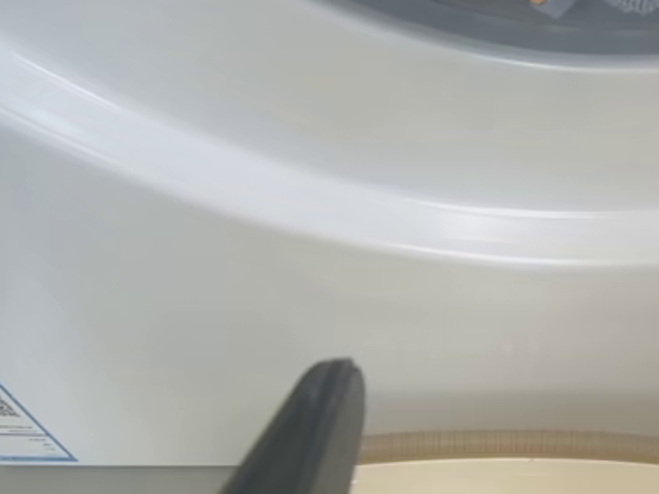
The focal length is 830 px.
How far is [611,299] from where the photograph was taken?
283 mm

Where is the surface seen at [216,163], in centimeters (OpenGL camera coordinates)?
(-3.3, 2.5, -26.5)

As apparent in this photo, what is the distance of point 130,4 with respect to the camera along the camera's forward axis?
0.761 feet

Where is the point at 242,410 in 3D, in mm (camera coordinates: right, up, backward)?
(-37, -74, -393)

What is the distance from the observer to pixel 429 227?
0.905 feet

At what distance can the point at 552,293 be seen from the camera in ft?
0.933

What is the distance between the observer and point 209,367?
0.367 metres

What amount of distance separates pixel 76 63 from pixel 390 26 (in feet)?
0.288

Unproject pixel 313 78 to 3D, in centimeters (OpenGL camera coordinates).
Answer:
(-0.4, 4.8, -24.3)

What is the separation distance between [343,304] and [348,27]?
0.386 feet

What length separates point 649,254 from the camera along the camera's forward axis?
10.47 inches

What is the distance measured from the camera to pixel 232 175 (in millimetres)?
267

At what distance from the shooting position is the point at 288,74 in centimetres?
24.3

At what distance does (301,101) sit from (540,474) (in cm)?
18.6

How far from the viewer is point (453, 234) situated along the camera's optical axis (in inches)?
10.85

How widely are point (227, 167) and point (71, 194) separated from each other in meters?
0.052
